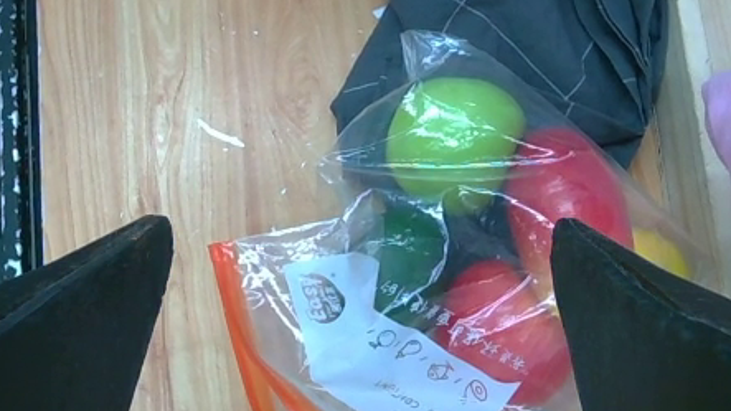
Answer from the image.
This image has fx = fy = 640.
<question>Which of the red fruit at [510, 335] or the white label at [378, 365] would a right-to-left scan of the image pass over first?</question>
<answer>the red fruit</answer>
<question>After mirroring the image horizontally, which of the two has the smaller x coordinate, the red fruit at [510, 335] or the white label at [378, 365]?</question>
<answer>the red fruit</answer>
